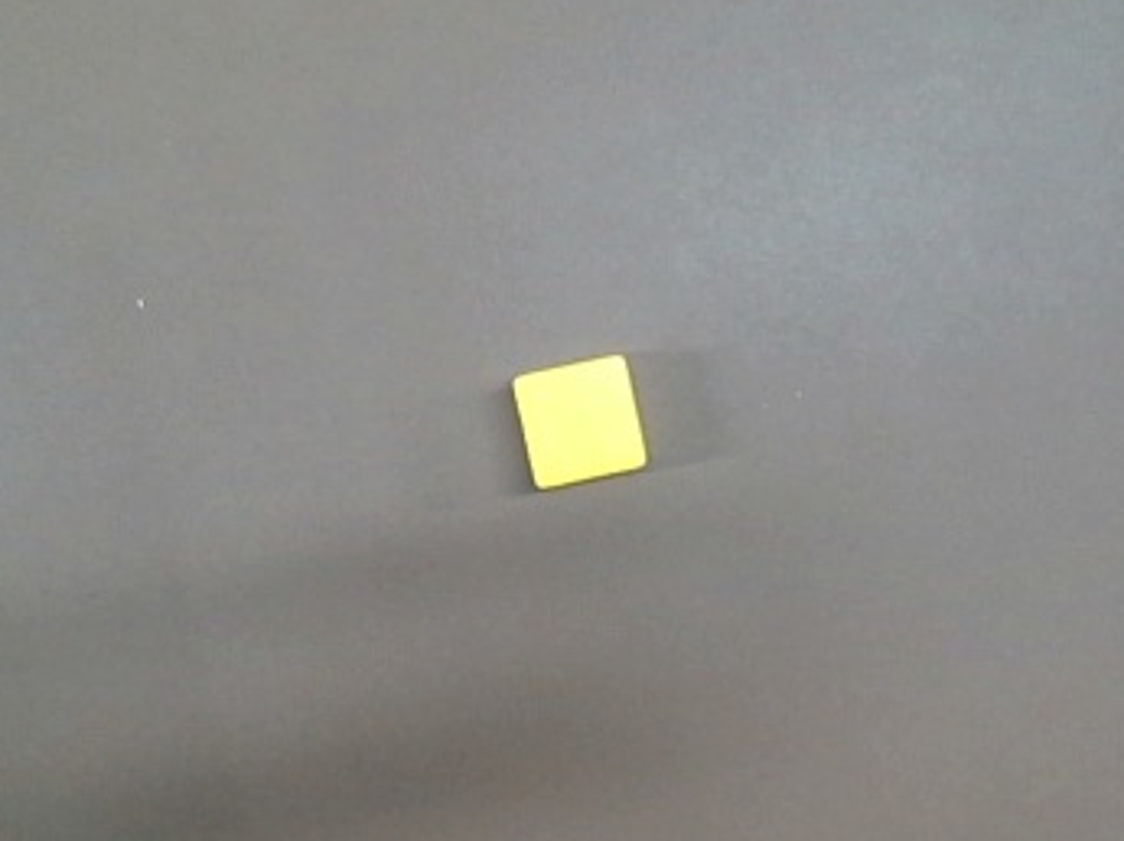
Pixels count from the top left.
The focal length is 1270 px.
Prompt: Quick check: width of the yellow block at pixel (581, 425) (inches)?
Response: 2.0 inches

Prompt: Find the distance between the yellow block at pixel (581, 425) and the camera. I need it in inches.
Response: 21.9 inches

